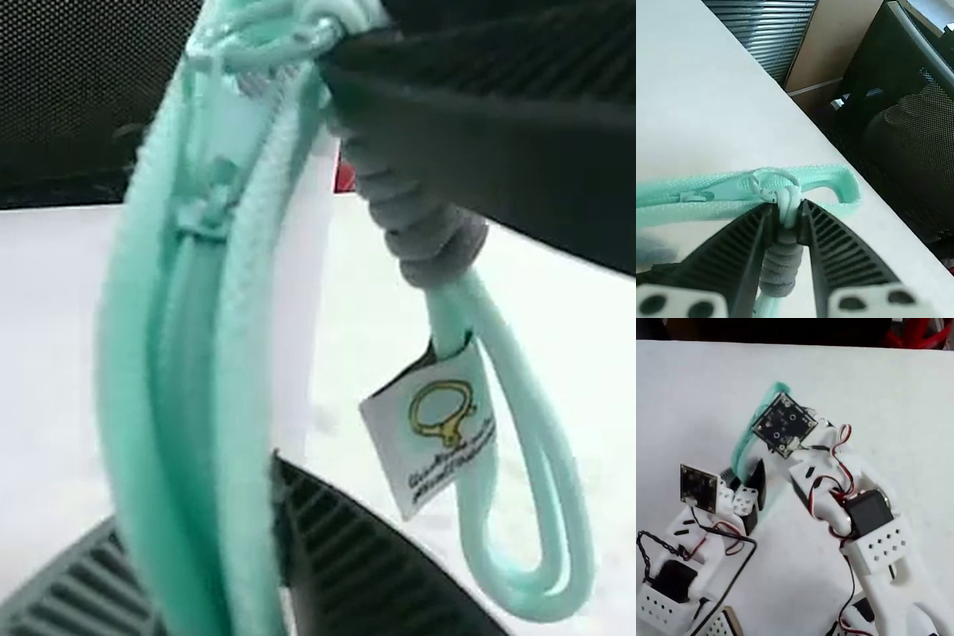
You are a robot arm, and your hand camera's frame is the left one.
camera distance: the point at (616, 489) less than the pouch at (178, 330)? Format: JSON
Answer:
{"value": false}
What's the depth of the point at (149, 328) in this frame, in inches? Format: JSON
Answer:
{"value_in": 3.9}
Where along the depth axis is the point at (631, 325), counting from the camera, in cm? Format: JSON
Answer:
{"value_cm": 46.8}
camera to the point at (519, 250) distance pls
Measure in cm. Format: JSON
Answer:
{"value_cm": 51.2}
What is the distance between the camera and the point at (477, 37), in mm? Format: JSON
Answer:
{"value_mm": 96}
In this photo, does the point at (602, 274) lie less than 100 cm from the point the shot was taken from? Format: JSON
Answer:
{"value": true}
